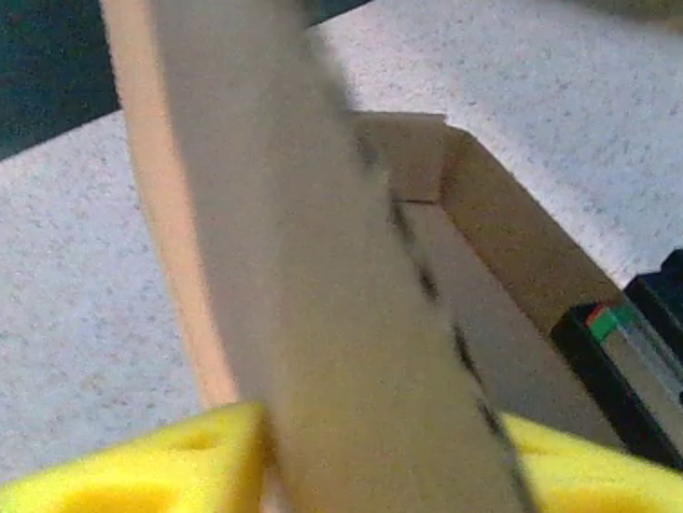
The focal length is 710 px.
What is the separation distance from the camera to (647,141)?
389mm

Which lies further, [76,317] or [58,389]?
[76,317]

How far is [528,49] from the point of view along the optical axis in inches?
18.32

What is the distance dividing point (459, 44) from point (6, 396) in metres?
0.357

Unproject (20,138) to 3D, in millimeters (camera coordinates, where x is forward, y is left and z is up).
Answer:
(501, 231, 85)

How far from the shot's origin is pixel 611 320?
0.450 ft

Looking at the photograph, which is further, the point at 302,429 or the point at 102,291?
the point at 102,291

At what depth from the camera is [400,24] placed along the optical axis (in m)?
0.517

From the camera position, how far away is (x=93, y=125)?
0.509 m

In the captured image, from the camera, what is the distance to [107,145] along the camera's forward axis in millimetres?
488

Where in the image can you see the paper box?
(313, 297)

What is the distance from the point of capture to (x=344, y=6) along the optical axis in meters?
0.543

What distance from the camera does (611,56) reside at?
444mm

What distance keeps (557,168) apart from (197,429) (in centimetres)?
34.1

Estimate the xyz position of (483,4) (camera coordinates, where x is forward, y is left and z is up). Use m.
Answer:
(0.514, -0.107, 0.190)

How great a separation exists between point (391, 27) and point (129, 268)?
10.39 inches
